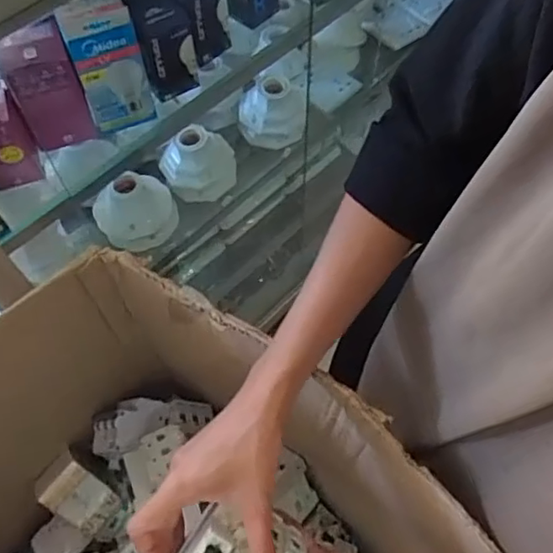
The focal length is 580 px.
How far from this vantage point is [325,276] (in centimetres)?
38.2

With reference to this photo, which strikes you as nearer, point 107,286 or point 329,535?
point 107,286

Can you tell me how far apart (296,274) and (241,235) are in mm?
256

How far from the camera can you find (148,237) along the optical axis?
80.1cm

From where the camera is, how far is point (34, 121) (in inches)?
22.14

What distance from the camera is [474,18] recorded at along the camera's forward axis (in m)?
0.306

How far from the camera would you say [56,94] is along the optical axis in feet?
1.794

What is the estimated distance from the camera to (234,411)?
385mm

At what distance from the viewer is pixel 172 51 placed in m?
0.599

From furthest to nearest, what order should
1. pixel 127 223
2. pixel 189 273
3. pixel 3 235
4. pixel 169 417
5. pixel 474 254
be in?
pixel 189 273 → pixel 127 223 → pixel 169 417 → pixel 3 235 → pixel 474 254

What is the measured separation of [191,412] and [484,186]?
0.512 m

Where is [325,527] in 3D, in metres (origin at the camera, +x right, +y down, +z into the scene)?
(0.055, 0.282, 0.661)

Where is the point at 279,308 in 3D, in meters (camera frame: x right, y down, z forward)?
(0.006, 0.072, 1.298)

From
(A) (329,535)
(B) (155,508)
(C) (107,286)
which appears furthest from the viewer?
(A) (329,535)

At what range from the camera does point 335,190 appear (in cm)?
117.8

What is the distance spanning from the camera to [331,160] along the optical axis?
3.649ft

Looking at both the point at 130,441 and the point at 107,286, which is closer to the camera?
the point at 107,286

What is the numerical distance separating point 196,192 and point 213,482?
552 millimetres

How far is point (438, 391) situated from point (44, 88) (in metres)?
0.442

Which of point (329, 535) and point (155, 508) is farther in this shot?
point (329, 535)

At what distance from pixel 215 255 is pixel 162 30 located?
0.516 m

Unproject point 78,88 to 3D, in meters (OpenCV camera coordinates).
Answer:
(-0.193, -0.183, 0.554)

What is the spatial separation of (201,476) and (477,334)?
0.631 ft
